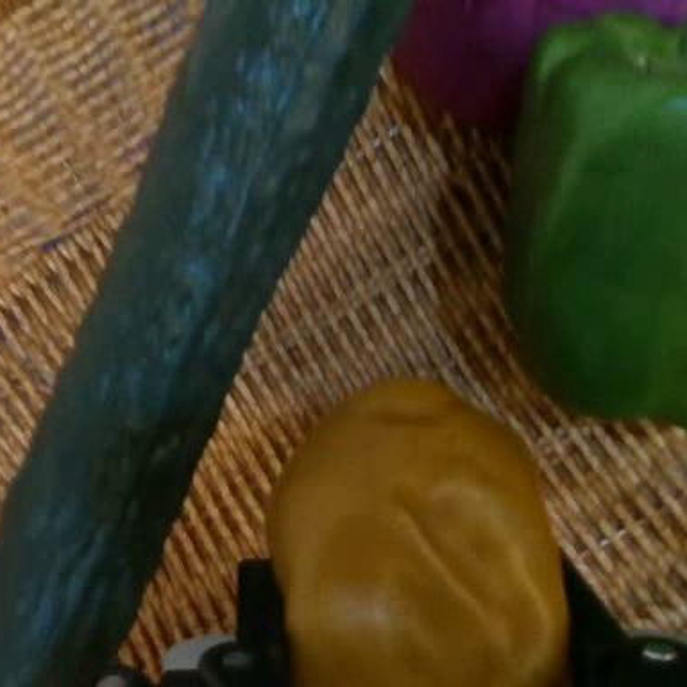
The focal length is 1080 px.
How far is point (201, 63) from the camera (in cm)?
21.9
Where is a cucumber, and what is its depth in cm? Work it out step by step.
Pixel: (272, 88)
Edge pixels: (54, 390), (197, 455)
Size in pixels = sqrt((197 - 54)^2 + (455 - 390)^2) = 157 px
Actual size: about 3.3 cm
Depth = focal length * actual size / size in pixels = 1080 * 3.3 / 157 = 22.7 cm
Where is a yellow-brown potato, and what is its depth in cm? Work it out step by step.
Pixel: (415, 553)
Edge pixels: (287, 612), (559, 567)
Size in pixels = sqrt((559 - 287)^2 + (612 - 567)^2) = 276 px
Actual size: about 4.0 cm
Depth = focal length * actual size / size in pixels = 1080 * 4.0 / 276 = 15.7 cm
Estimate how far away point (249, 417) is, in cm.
29.3
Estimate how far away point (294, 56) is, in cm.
21.2
